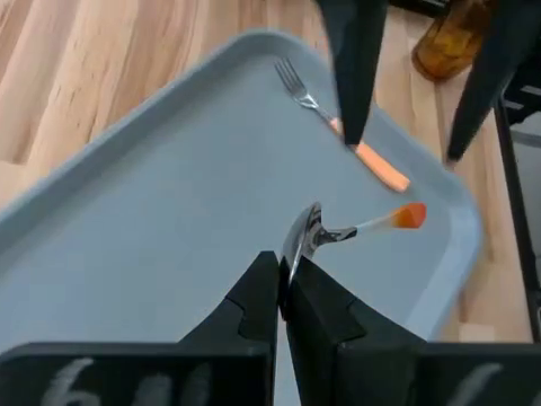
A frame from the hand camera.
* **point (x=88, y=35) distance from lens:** 373 millimetres
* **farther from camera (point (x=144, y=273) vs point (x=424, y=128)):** point (x=424, y=128)
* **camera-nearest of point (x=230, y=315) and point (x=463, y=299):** point (x=230, y=315)
